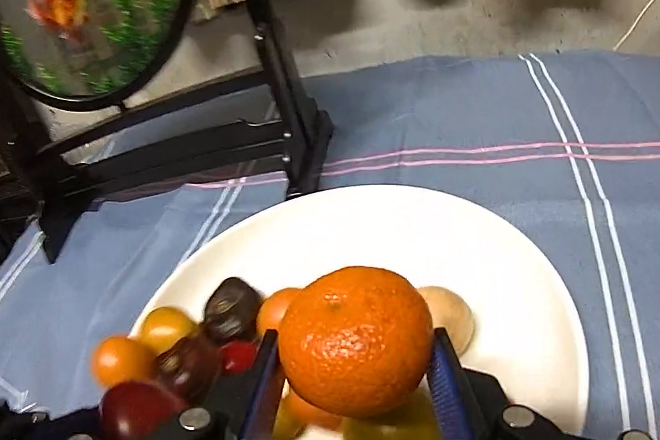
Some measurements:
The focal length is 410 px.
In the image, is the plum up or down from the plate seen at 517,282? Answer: Down.
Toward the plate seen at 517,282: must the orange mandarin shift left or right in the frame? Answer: Right.
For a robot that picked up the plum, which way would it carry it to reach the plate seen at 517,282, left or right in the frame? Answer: Right.
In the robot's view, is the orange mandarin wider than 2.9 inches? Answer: No.
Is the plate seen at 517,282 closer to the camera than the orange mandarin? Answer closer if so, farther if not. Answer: Farther.
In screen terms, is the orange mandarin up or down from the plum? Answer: Up.
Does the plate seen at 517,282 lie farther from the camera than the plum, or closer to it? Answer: Farther.
